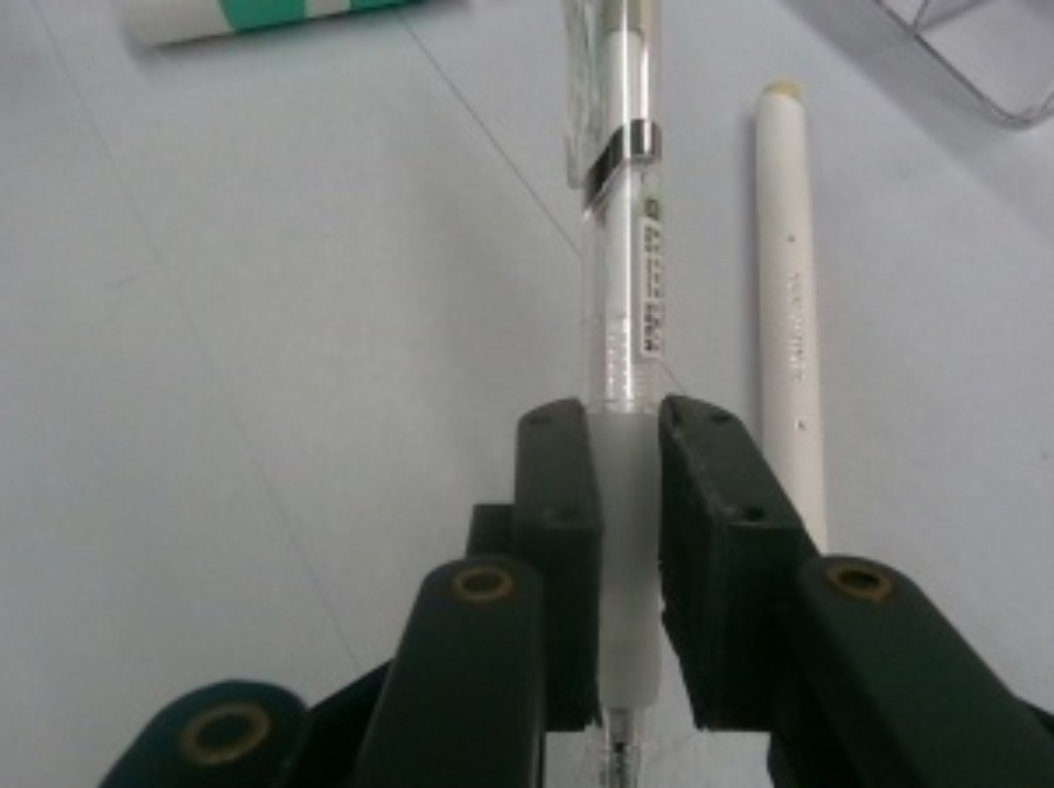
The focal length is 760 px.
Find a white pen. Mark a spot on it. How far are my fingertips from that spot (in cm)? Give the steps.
Where the fingertips would meet: pixel (615, 463), depth ~ 11.2 cm
White pen: pixel (786, 225), depth ~ 18.2 cm
Ahead = object depth - fingertip depth = 18.2 - 11.2 = 7.0 cm
Right of the fingertips ~ 4.6 cm
Down from the fingertips ~ -5.3 cm
Total distance = sqrt(ahead**2 + right**2 + down**2) = sqrt(7.0**2 + 4.6**2 + (-5.3)**2) = 9.9 cm
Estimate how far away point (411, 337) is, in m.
0.18
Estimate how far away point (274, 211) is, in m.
0.20
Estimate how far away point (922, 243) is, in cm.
19.3
